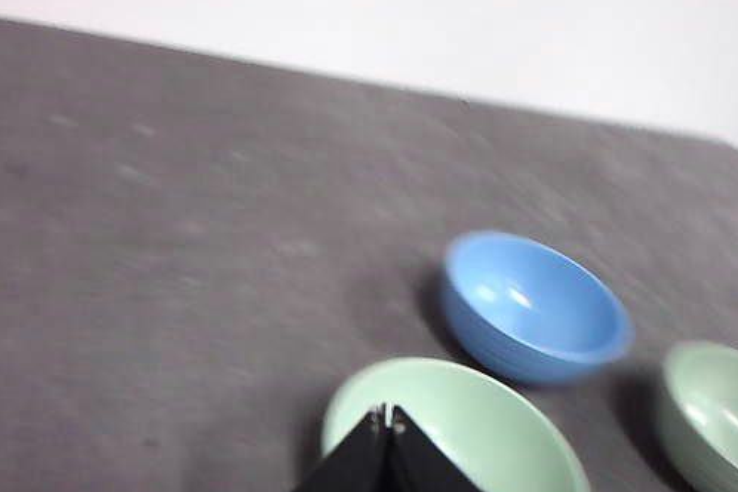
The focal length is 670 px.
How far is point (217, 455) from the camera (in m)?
0.353
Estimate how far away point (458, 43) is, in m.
0.855
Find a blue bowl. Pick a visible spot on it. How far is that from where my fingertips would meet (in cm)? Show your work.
Where the fingertips would meet: pixel (385, 428), depth ≈ 13.3 cm
Blue bowl: pixel (528, 310), depth ≈ 53.1 cm
Forward = object depth - fingertip depth = 53.1 - 13.3 = 39.8 cm
Right of the fingertips ≈ 11.2 cm
Down from the fingertips ≈ -1.3 cm
Straight-line distance = sqrt(forward^2 + right^2 + down^2) = sqrt(39.8^2 + 11.2^2 + (-1.3)^2) = 41.4 cm
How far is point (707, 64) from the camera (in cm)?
100.2
